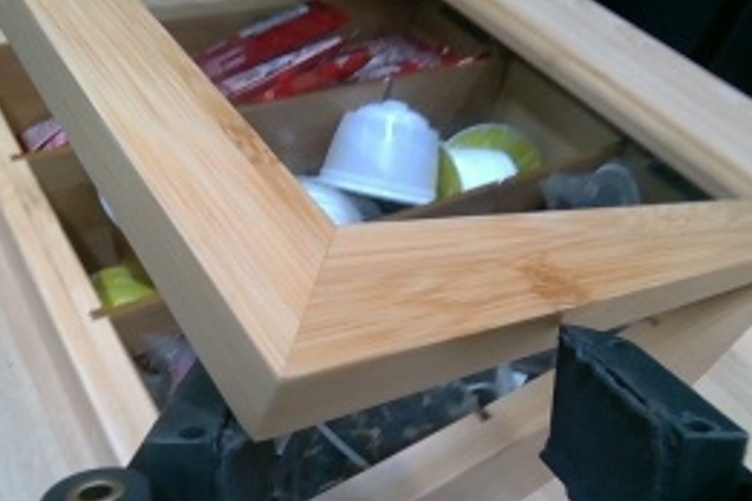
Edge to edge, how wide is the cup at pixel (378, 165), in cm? About 3.9 cm.
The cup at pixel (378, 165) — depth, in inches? About 8.9 in.
